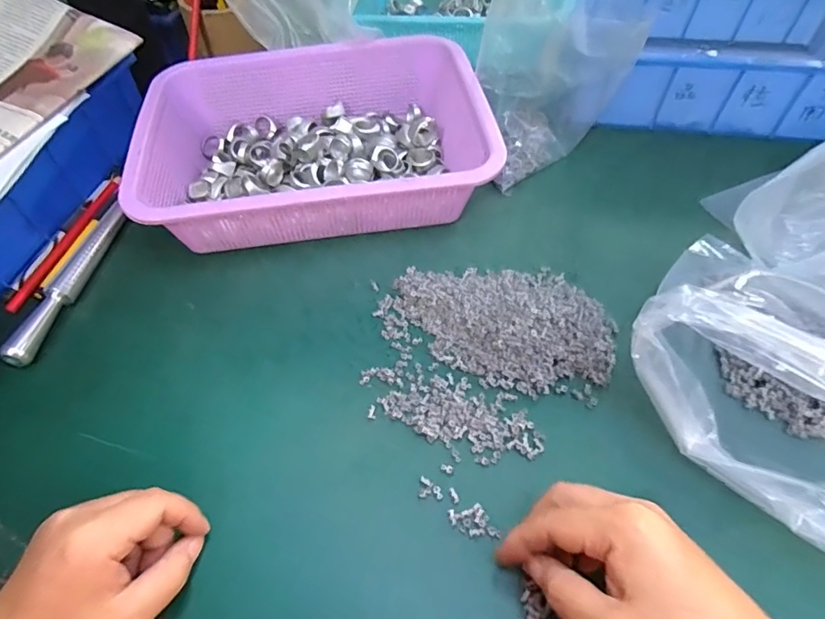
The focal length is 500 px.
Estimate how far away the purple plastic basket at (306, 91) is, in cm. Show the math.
Opposite edges: (120, 182), (502, 135)
True span ≈ 36.4 cm
Span in the image = √((502 − 120)² + (182 − 135)²) = 385 px
Depth = focal length × true span / span in the image = 500 × 36.4 / 385 = 47.3 cm
